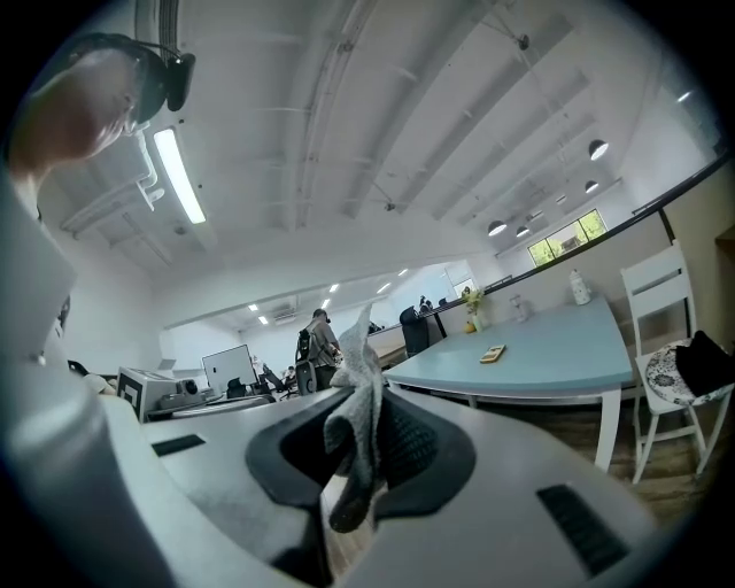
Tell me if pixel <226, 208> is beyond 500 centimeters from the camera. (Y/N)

N

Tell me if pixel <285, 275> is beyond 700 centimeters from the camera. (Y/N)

N

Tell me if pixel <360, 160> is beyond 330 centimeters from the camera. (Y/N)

N

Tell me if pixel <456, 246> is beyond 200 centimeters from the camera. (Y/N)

Y

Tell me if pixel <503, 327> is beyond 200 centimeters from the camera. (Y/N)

N

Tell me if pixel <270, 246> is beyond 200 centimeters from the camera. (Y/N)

Y

